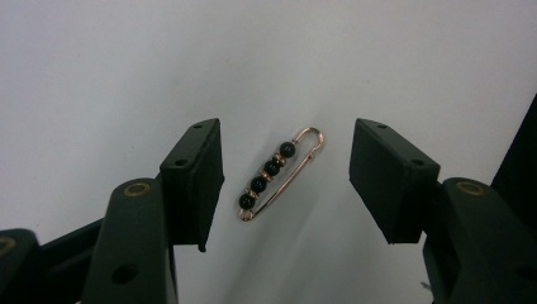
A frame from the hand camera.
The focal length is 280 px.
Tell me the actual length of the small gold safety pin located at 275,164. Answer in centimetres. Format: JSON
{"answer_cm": 5.7}
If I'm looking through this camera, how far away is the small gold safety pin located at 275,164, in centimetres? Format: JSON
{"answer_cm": 12.9}
